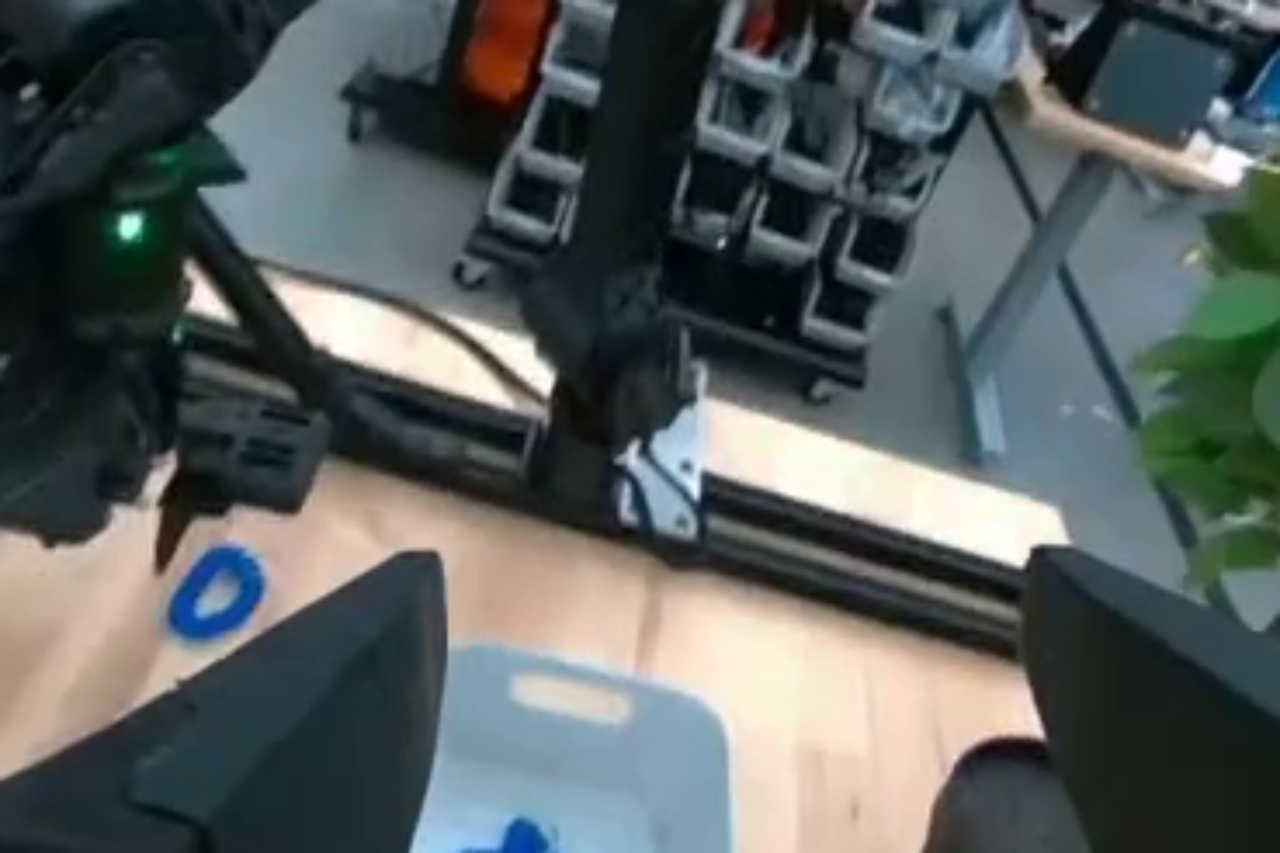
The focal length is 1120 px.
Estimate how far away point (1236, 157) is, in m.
2.154
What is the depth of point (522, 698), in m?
0.520
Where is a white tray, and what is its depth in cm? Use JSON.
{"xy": [581, 747], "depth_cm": 53.3}
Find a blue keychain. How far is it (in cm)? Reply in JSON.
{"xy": [234, 570], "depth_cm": 58.0}
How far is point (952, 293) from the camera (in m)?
3.112
